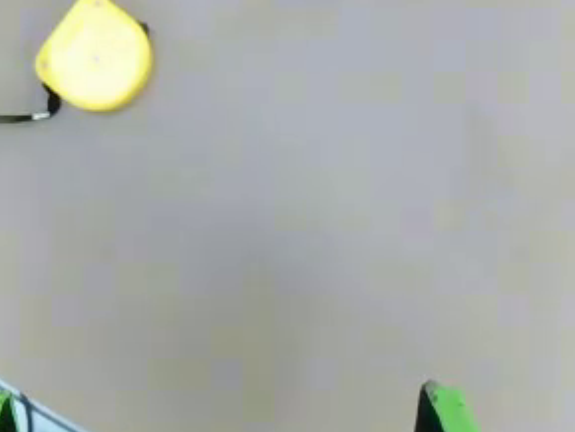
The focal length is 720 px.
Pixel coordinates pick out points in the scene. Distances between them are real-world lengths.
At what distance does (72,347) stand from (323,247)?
157 mm

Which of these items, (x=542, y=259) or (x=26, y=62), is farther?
(x=542, y=259)

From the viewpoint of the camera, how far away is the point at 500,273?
16.62 inches

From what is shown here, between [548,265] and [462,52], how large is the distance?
0.452 feet

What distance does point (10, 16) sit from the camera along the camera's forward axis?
39.1cm

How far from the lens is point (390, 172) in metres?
0.413

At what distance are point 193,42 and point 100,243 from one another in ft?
0.415

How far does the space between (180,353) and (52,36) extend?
0.193 m

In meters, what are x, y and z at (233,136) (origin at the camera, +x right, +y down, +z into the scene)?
(-0.030, -0.045, 0.405)

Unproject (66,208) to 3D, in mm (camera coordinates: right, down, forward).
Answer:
(-126, -4, 402)

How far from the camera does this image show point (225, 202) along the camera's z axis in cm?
40.8

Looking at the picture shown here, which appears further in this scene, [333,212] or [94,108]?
[333,212]

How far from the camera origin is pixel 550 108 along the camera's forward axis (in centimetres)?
41.7

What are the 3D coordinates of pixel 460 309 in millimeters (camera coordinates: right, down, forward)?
(103, 56, 422)

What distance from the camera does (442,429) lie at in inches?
4.89

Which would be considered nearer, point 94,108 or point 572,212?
point 94,108

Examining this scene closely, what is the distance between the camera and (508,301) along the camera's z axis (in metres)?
0.424

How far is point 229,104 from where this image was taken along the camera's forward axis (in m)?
0.404

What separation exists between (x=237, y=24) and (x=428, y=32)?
111 mm

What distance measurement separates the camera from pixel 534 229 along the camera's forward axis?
42.2cm

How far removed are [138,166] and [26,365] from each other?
0.137 m
